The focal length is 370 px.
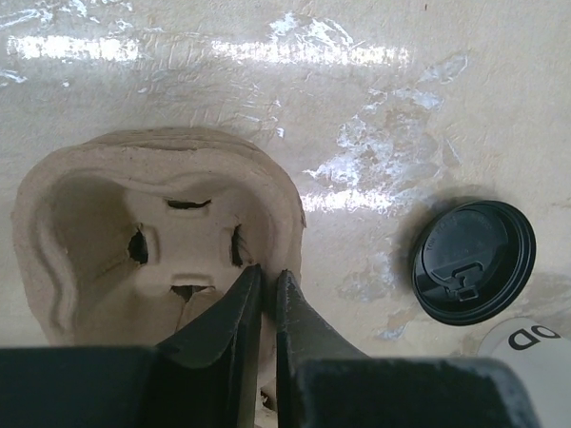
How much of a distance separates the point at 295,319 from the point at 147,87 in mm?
155

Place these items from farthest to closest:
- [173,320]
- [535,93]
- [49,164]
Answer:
[535,93] > [173,320] > [49,164]

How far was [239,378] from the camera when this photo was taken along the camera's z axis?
0.234 ft

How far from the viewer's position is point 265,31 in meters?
0.194

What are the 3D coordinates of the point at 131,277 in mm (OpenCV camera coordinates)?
(-77, 32, 185)

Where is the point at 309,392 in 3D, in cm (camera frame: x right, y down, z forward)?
(0.2, 1.5, 3.2)

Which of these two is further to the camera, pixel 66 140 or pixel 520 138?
pixel 520 138

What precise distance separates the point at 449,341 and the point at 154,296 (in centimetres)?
23.3

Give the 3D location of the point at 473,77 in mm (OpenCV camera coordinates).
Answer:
(115, -84, 224)

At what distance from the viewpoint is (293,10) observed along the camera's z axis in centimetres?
19.3

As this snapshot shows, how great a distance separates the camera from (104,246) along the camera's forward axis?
0.536 feet

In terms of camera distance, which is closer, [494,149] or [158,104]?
[158,104]

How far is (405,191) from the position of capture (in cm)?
24.1

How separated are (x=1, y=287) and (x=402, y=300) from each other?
25.7 cm

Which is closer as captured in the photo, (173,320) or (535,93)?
(173,320)

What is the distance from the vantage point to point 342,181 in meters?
0.230

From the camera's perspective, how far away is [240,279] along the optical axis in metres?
0.128

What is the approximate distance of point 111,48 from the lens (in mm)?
184

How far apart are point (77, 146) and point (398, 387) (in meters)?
0.133

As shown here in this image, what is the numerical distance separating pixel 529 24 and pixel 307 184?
0.165 metres

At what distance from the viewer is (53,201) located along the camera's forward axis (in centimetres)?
13.3

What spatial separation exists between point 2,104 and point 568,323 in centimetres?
43.4

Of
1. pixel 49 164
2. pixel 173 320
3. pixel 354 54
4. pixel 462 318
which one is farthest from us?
pixel 462 318
